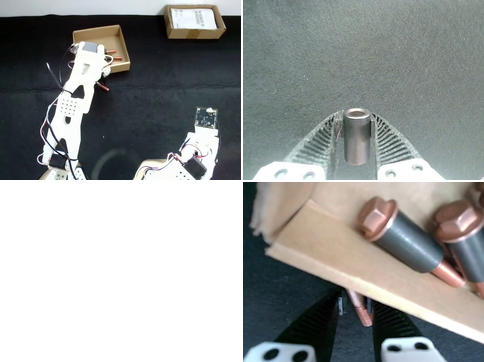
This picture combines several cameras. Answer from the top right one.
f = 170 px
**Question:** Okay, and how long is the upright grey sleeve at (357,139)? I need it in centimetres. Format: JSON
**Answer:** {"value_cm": 4}

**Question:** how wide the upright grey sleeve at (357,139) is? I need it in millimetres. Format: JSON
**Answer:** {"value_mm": 19}

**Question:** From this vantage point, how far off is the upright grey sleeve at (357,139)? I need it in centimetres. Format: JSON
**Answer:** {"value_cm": 12}

